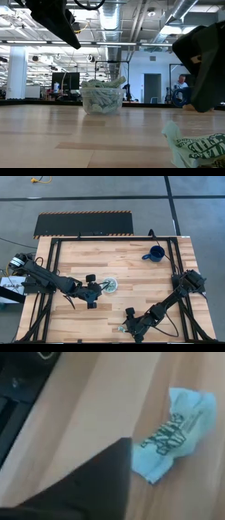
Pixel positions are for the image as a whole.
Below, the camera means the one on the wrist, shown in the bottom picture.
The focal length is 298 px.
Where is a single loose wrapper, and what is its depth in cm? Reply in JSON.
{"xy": [174, 436], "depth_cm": 13.0}
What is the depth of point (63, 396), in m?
0.157
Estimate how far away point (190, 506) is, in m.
0.129
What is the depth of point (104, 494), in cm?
7.0
